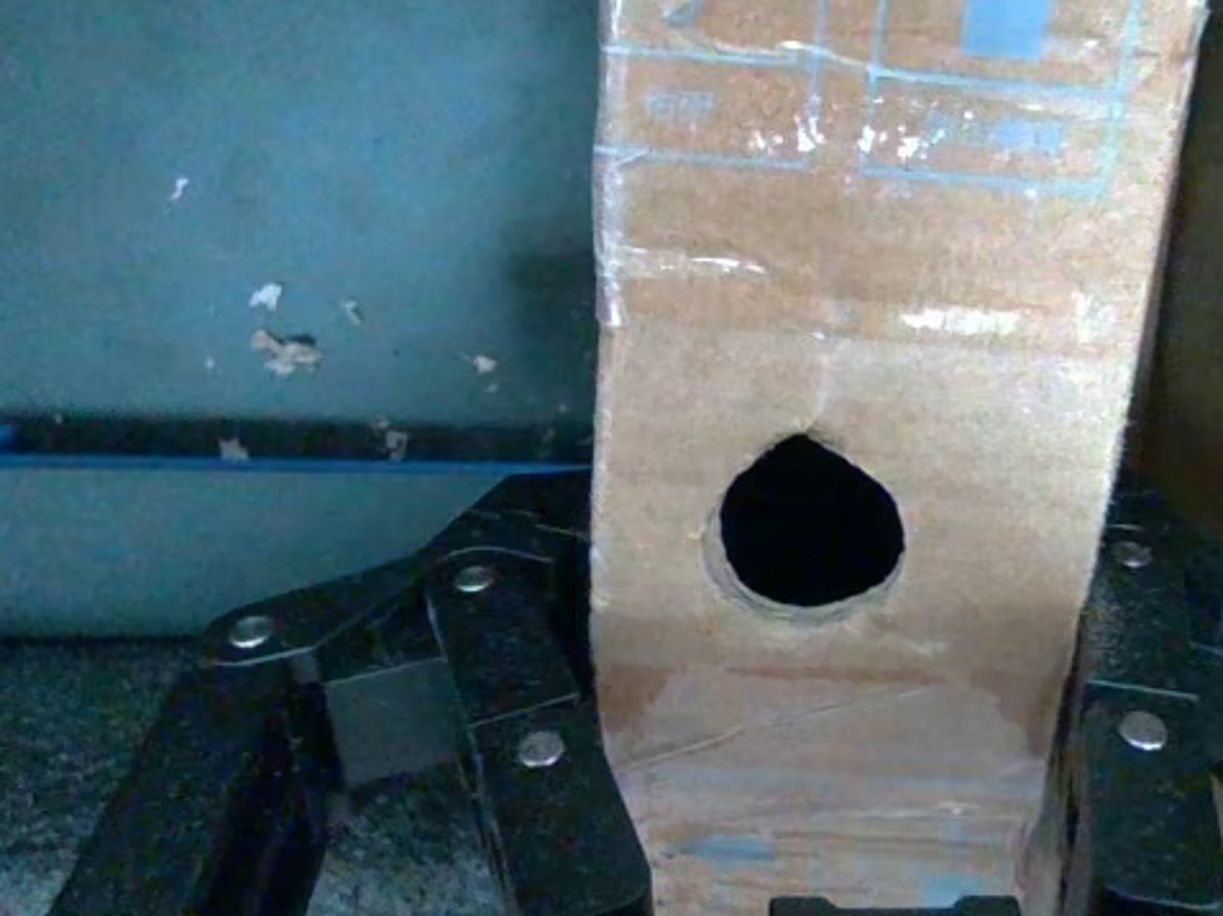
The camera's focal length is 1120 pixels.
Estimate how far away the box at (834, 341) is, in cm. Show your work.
True size ≈ 5.1 cm
Edge pixels: (599, 335), (1141, 351)
Apparent size = sqrt((1141 - 599)^2 + (351 - 335)^2) = 542 px
Depth = focal length * true size / apparent size = 1120 * 5.1 / 542 = 10.5 cm
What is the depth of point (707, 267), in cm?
10.3
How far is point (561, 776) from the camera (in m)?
0.088
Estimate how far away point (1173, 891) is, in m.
0.079
